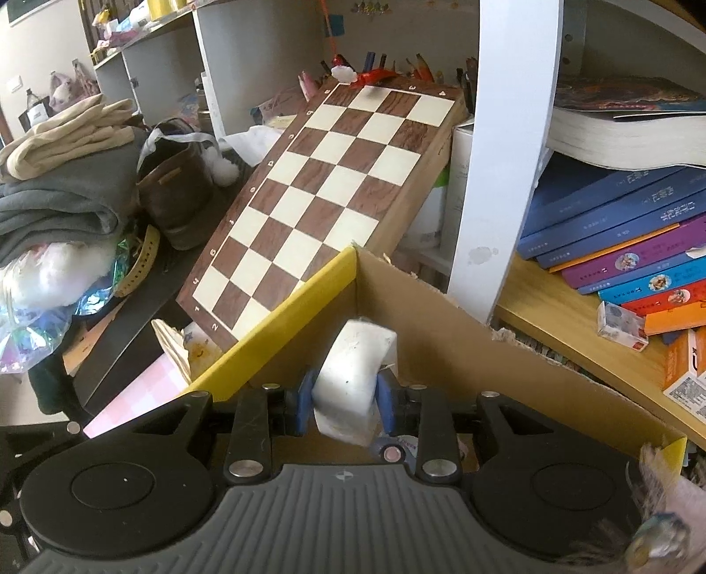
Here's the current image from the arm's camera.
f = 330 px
<question>distance from camera to the white shelf post at pixel x=499, y=155? Round it.</question>
<answer>15 cm</answer>
<question>what is distance of the white block at pixel x=353, y=380 to the camera
Round it.</question>
<answer>13 cm</answer>
<question>What is the depth value of the box at pixel x=463, y=353? Round it.</question>
<answer>18 cm</answer>
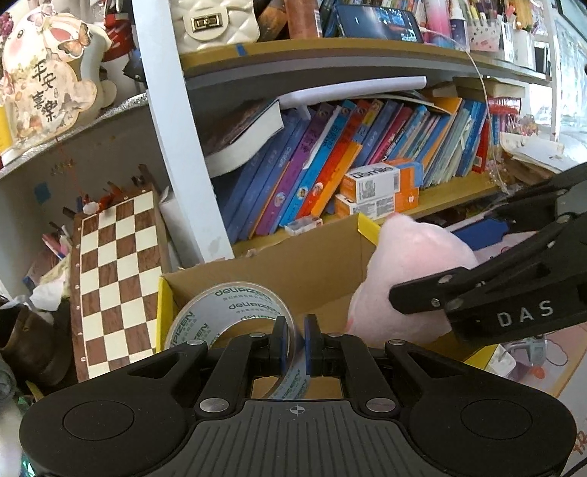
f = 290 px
<question>distance from camera to the spot at x=269, y=373? Round it.</question>
<answer>10 cm</answer>
<question>what is distance of the pink plush toy at pixel x=409, y=252 to the camera
Round it.</question>
<answer>15 cm</answer>
<question>What is the depth value of the spot at x=129, y=340? Round it.</question>
<answer>26 cm</answer>
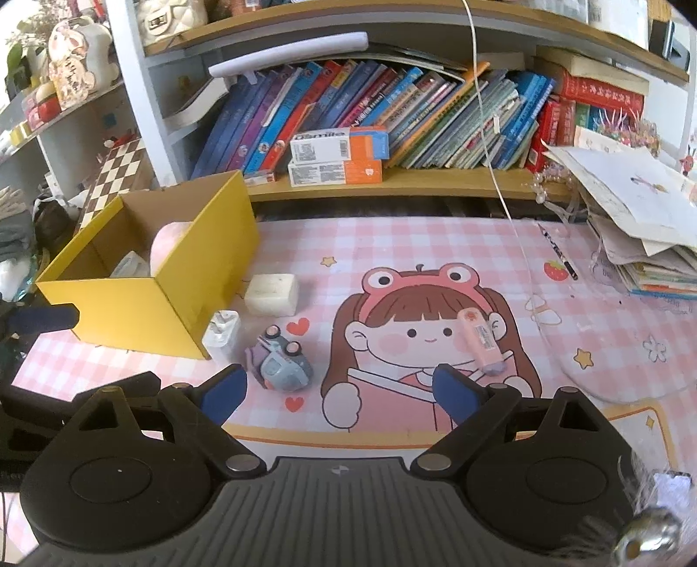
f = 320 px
<question>distance from camera to the toy car at pixel x=282, y=360? Round it.</question>
<answer>27 cm</answer>
<question>what is distance of the yellow box at pixel x=143, y=301 to the camera
Round it.</question>
<answer>26 cm</answer>
<question>What is the depth value of the spot at x=275, y=107? Round it.</question>
<answer>46 cm</answer>
